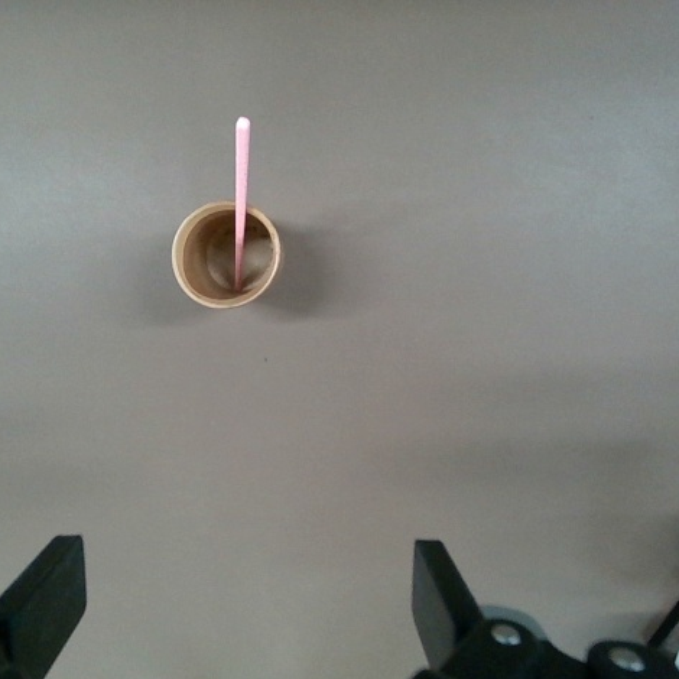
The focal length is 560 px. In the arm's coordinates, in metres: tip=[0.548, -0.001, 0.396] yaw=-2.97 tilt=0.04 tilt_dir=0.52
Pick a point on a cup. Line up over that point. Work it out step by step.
Cup: pixel (195, 278)
Spot straight below the gripper: (292, 356)
Offset right in the image ≈ -0.077 m
Offset up in the image ≈ 0.079 m
Image right, in the arm's axes = (cos(yaw), sin(yaw)) = (cos(-2.97), sin(-2.97)) = (-0.985, -0.171)
Image up, in the arm's axes = (-sin(yaw), cos(yaw)) = (0.171, -0.985)
Move = offset right * image right + offset up * image up = -0.077 * (-0.985, -0.171) + 0.079 * (0.171, -0.985) = (0.089, -0.065) m
New position = tip + move = (0.548, -0.001) + (0.089, -0.065) = (0.637, -0.066) m
Distance to move = sqrt(0.089^2 + (-0.065)^2) = 0.110 m
Already lined up (within 0.02 m)? 0.110 >= 0.02, so no
